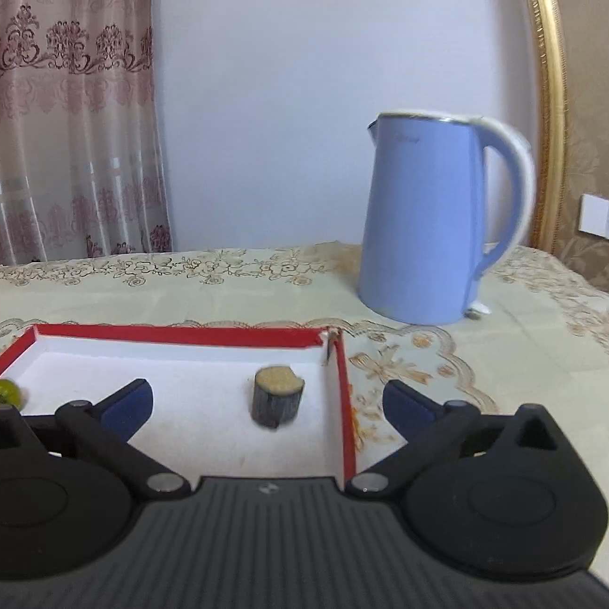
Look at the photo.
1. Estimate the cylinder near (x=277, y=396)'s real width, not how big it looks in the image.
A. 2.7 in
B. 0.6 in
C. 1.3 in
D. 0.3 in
C. 1.3 in
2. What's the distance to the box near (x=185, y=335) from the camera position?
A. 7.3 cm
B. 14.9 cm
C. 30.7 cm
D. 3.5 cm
C. 30.7 cm
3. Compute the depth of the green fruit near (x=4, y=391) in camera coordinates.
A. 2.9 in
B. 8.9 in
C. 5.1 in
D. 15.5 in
B. 8.9 in
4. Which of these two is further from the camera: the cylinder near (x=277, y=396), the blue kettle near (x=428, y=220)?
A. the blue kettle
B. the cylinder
A. the blue kettle
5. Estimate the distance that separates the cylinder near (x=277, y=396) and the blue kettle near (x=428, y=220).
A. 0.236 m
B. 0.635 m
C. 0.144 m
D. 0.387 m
A. 0.236 m
